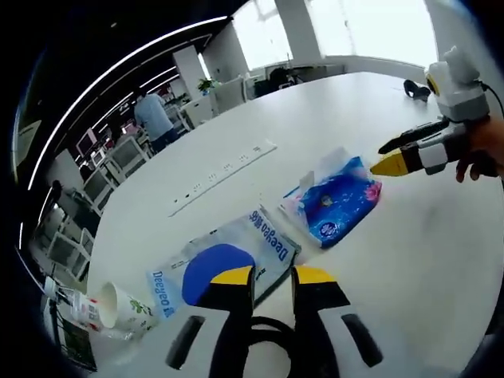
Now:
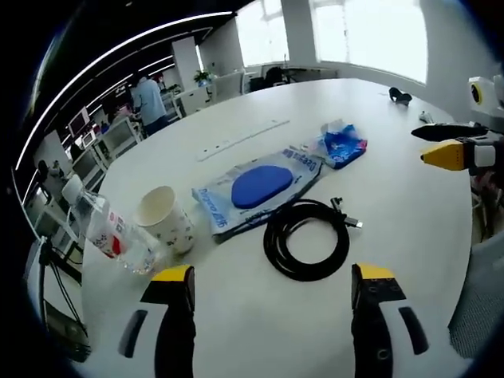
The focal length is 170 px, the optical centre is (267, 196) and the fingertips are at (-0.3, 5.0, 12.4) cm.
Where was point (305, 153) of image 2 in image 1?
[277, 225]
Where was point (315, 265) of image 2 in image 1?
out of view
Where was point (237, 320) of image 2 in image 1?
out of view
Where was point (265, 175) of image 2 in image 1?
[220, 262]
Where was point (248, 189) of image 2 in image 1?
[199, 282]
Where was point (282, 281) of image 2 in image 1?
out of view
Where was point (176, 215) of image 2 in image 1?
[124, 319]
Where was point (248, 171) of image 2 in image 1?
[203, 252]
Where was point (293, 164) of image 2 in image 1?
[260, 244]
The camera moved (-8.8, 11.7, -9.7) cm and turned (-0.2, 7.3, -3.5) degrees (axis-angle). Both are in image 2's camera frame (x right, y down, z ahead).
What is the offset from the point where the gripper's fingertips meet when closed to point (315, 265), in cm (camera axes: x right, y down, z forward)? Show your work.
Same point in image 1: out of view, so can't triangulate
Depth by eye: about 17.4 cm
Right of the camera: about 5.4 cm
Down from the camera: about 7.8 cm
From the fingertips = (right, down, depth) - fingertips = (5.4, 7.8, 17.4) - (-0.3, 5.0, 12.4) = (5.7, 2.8, 5.0) cm
Between the fingers? no
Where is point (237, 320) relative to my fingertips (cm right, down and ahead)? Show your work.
Same point in image 1: out of view, so can't triangulate
Depth by eye: about 14.8 cm
Right of the camera: about -3.3 cm
Down from the camera: about 13.6 cm
From the fingertips = (right, down, depth) - fingertips = (-3.3, 13.6, 14.8) - (-0.3, 5.0, 12.4) = (-3.0, 8.6, 2.4) cm
Between the fingers? no
